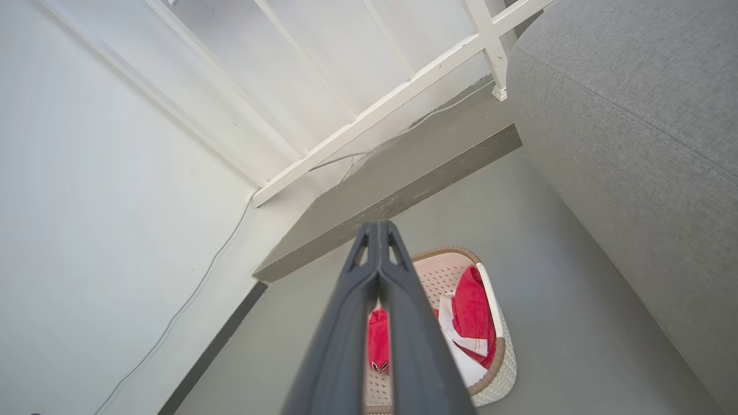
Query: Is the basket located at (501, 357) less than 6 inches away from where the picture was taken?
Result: No
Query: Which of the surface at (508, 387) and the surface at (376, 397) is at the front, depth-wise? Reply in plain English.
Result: Closer: the surface at (508, 387)
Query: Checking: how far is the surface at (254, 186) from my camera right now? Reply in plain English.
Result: Roughly 38.4 inches from the viewpoint.
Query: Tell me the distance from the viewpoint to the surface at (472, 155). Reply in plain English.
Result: Its depth is about 28.5 inches.
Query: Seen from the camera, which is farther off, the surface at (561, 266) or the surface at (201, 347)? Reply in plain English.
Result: The surface at (201, 347), I'd say.
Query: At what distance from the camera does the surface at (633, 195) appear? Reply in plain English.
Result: About 8.8 inches from the camera.
